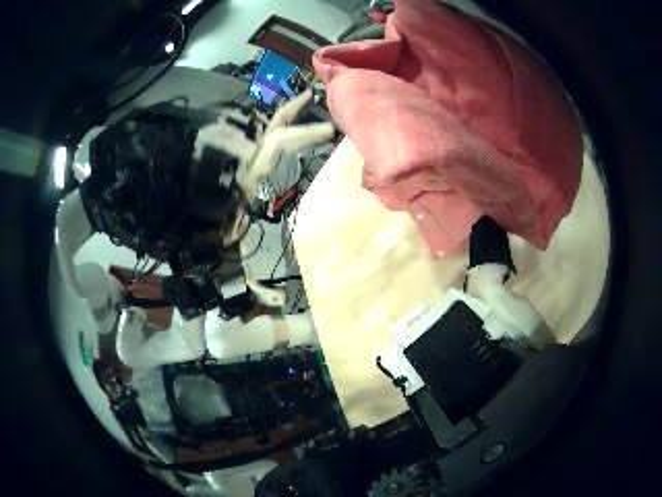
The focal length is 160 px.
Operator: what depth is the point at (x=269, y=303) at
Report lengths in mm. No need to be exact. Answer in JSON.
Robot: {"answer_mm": 144}
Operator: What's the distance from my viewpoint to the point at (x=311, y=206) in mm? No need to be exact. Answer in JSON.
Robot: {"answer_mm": 516}
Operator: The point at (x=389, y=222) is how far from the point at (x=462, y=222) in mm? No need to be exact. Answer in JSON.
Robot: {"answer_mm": 153}
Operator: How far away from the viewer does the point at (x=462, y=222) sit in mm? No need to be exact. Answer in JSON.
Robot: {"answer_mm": 130}
